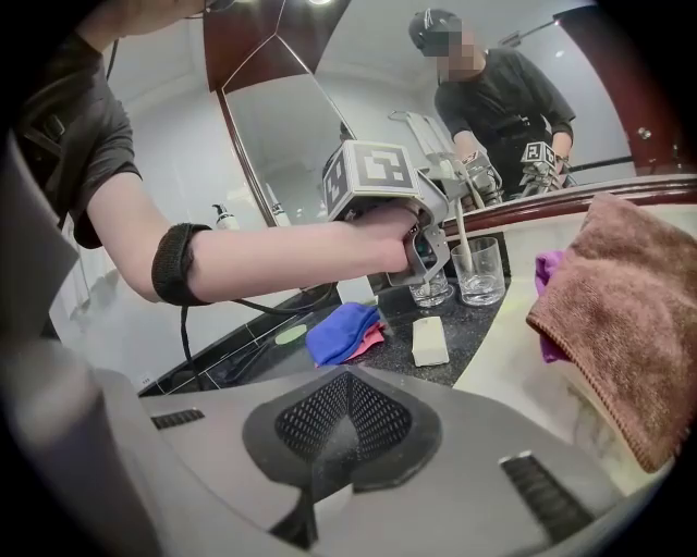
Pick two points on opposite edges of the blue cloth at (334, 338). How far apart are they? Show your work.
True span ≈ 15.2 cm
Endpoints: (313, 357), (375, 306)
Span in pixels = √((375 - 313)² + (357 - 306)²) = 80 px
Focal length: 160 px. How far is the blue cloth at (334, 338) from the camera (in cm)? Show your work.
Depth = focal length × true span / span in pixels = 160 × 15.2 / 80 = 30.4 cm
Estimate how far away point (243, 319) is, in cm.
50.0
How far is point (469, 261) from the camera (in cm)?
21.4
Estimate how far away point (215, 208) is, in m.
0.439
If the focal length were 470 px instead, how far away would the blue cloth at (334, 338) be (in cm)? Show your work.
Depth = focal length × true span / span in pixels = 470 × 15.2 / 80 = 89.3 cm
